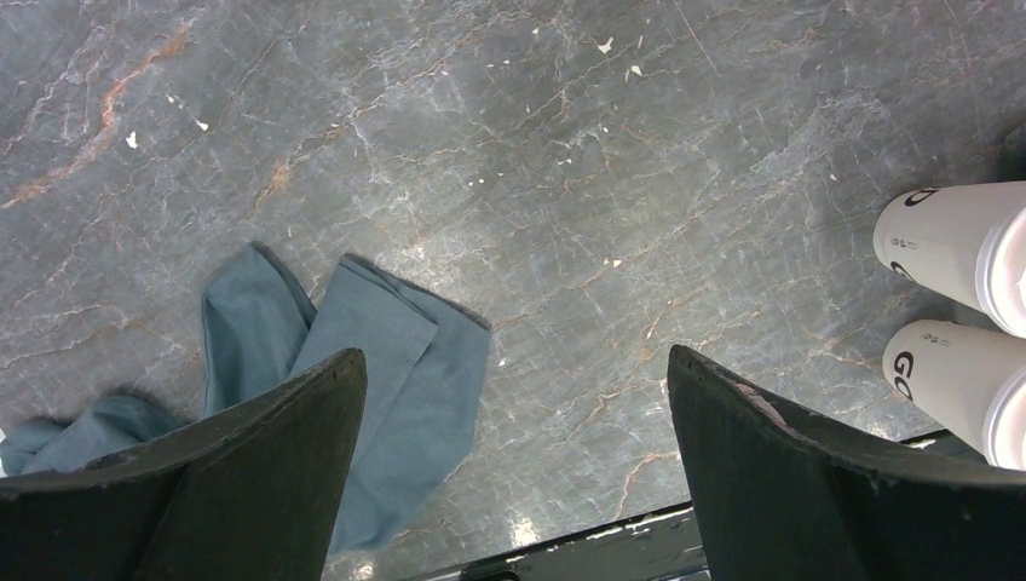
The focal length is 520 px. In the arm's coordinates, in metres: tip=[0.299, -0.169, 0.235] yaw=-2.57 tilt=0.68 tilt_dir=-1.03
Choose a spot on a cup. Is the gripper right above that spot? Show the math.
Cup: pixel (949, 235)
Where the gripper would land: (508, 253)
Error right in the image ≈ 0.257 m
Error up in the image ≈ 0.018 m
Image right, in the arm's axes = (cos(yaw), sin(yaw)) = (cos(-2.57), sin(-2.57)) = (-0.841, -0.541)
Image up, in the arm's axes = (-sin(yaw), cos(yaw)) = (0.541, -0.841)
Move = error right × image right + error up × image up = 0.257 × (-0.841, -0.541) + 0.018 × (0.541, -0.841) = (-0.206, -0.154) m
Goal = tip + move = (0.299, -0.169) + (-0.206, -0.154) = (0.093, -0.323) m
Distance to move = √((-0.206)² + (-0.154)²) = 0.257 m
Lined up (within 0.02 m)? 0.257 ≥ 0.02, so no
